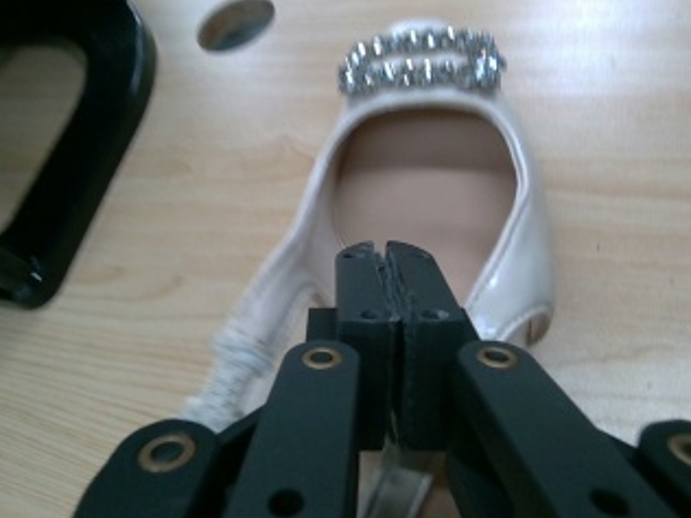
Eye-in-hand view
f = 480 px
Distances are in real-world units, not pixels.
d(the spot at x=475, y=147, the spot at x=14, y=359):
21.7 centimeters
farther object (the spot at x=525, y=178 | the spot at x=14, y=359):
The spot at x=14, y=359
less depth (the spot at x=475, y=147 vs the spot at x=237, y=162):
The spot at x=475, y=147
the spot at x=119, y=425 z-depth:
18.0 centimeters
